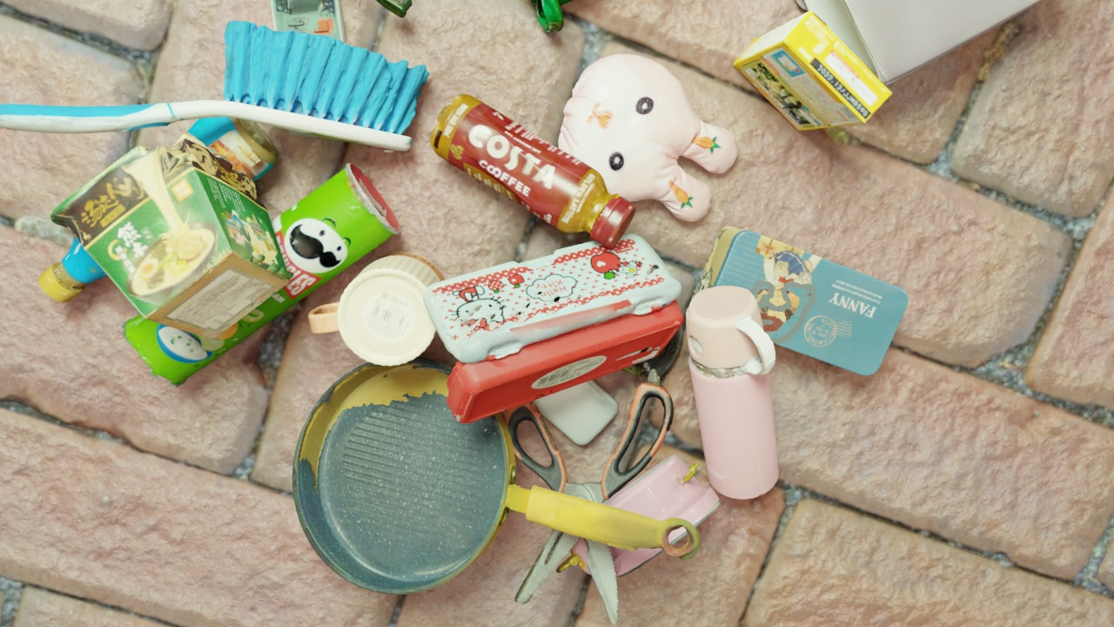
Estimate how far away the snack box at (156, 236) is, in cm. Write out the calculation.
Opposite edges: (118, 161), (256, 308)
True span across the line of sight ≈ 14.9 cm
Span in pixels = √((256 − 118)² + (308 − 161)²) = 202 px
Focal length ≈ 800 px
Distance from the camera = focal length × true span / span in pixels = 800 × 14.9 / 202 = 59.0 cm
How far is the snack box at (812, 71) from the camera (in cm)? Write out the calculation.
Opposite edges: (772, 29), (865, 122)
True span across the line of sight ≈ 10.5 cm
Span in pixels = √((865 − 772)² + (122 − 29)²) = 132 px
Distance from the camera = focal length × true span / span in pixels = 800 × 10.5 / 132 = 63.6 cm
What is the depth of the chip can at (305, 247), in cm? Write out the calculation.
Opposite edges: (143, 361), (379, 194)
True span across the line of sight ≈ 24.4 cm
Span in pixels = √((379 − 143)² + (361 − 194)²) = 289 px
Distance from the camera = focal length × true span / span in pixels = 800 × 24.4 / 289 = 67.5 cm
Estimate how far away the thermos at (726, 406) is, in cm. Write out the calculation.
Opposite edges: (727, 285), (742, 500)
True span across the line of sight ≈ 18.3 cm
Span in pixels = √((742 − 727)² + (500 − 285)²) = 216 px
Distance from the camera = focal length × true span / span in pixels = 800 × 18.3 / 216 = 67.8 cm
